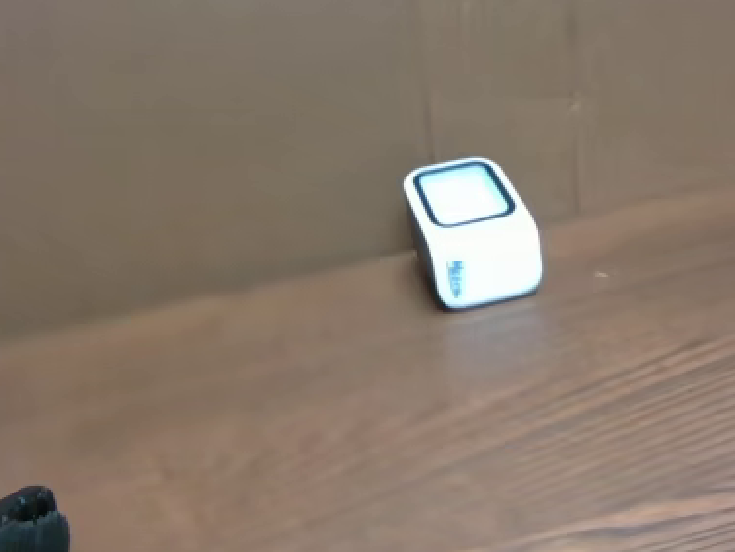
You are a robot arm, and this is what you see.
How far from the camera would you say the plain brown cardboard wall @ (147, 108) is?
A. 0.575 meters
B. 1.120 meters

A

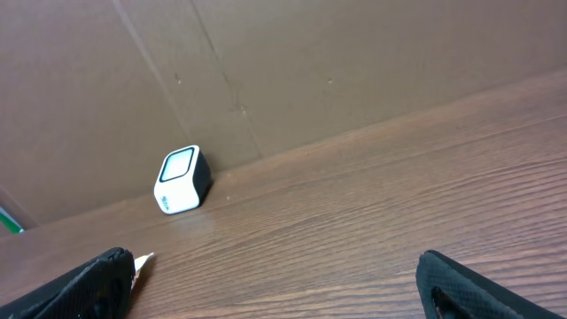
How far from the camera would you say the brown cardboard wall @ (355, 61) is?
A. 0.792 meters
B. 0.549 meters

B

